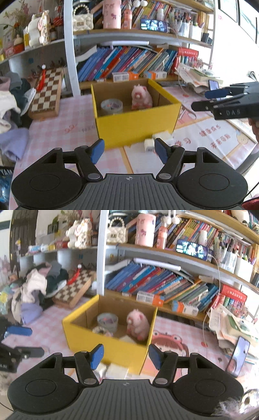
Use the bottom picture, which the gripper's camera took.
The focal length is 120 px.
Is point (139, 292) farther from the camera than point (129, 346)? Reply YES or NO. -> YES
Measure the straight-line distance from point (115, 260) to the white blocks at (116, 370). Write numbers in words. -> seven hundred thirteen millimetres
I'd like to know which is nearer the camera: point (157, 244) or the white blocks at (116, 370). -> the white blocks at (116, 370)
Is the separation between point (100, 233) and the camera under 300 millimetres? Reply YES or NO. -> NO
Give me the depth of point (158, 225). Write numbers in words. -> four hundred twenty-one millimetres
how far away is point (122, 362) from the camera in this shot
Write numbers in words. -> three hundred one millimetres
